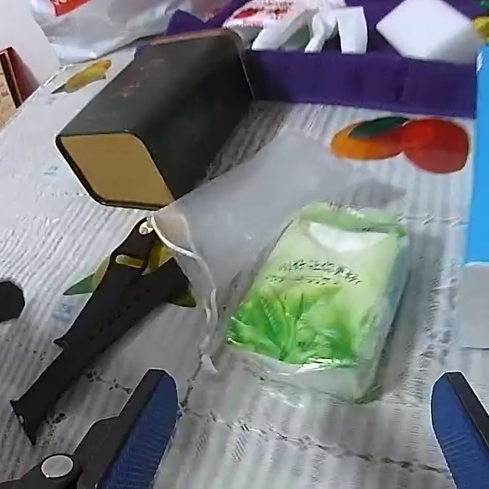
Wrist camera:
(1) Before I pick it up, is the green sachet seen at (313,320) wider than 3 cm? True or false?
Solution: True.
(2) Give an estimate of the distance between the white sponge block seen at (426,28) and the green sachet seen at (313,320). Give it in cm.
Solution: Approx. 21.8 cm.
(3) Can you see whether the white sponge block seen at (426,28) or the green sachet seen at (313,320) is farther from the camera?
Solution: The white sponge block.
